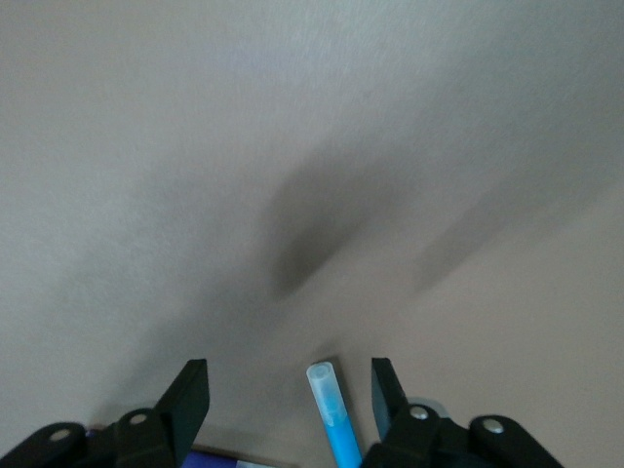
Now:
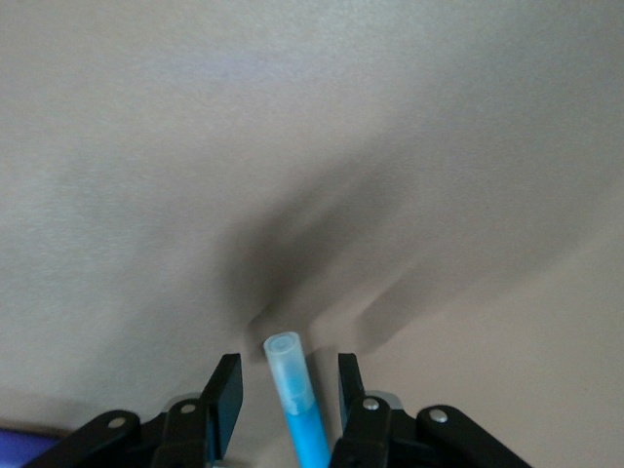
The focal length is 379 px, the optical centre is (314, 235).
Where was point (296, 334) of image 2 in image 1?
[331, 364]
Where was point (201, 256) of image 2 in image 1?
[257, 308]
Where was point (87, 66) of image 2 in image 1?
[177, 183]
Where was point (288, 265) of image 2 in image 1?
[322, 312]
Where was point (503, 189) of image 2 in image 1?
[488, 249]
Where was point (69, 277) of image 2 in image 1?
[164, 325]
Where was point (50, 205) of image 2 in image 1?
[151, 276]
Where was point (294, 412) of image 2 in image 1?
[331, 424]
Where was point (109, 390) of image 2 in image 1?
hidden
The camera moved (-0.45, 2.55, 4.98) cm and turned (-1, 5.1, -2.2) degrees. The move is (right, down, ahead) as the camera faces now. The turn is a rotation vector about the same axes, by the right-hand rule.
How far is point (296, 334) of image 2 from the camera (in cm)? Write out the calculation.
Same point in image 1: (331, 364)
Lens distortion: small
With the camera's turn undone = (331, 364) rotated by (1, -5.1, 2.2) degrees = (292, 357)
Parallax in y = 357 - 334 = 23 px
Pixels from centre = 357 - 235 = 122 px
Depth = (focal length × move down - pixels from centre × move ahead) / parallax = (379 × 2.55 - 122 × 4.98) / 23 = (966.45 - 607.56) / 23 = 358.89 / 23 = 15.6 cm
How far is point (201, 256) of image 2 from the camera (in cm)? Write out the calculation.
Same point in image 1: (257, 308)
Lens distortion: small
With the camera's turn undone = (257, 308) rotated by (1, -5.1, 2.2) degrees = (219, 299)
Parallax in y = 299 - 256 = 43 px
Pixels from centre = 299 - 235 = 64 px
Depth = (focal length × move down - pixels from centre × move ahead) / parallax = (379 × 2.55 - 64 × 4.98) / 43 = (966.45 - 318.72) / 43 = 647.73 / 43 = 15.1 cm
